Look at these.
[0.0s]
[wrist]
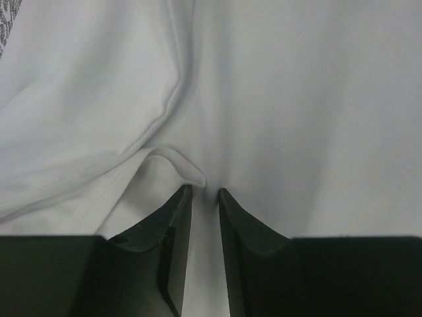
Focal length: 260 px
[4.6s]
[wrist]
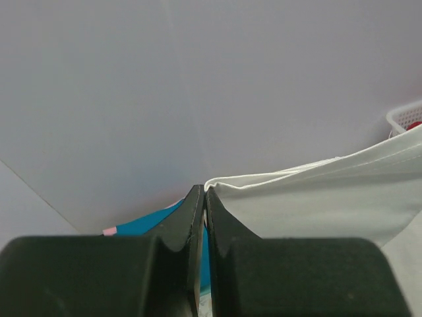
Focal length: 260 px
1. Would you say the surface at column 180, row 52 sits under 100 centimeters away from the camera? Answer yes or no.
yes
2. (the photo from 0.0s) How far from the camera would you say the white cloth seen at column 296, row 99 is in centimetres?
About 13.9 centimeters from the camera.
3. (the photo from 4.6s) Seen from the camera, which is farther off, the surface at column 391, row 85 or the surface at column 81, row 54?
Probably the surface at column 391, row 85.
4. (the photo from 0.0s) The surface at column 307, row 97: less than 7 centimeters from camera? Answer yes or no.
no
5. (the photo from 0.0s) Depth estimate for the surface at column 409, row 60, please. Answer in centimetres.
Maybe 13.1 centimeters.
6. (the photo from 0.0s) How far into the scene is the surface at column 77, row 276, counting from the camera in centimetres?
About 3.1 centimeters from the camera.
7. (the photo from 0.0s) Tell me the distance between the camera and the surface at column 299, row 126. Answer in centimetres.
Roughly 14.3 centimeters from the viewpoint.
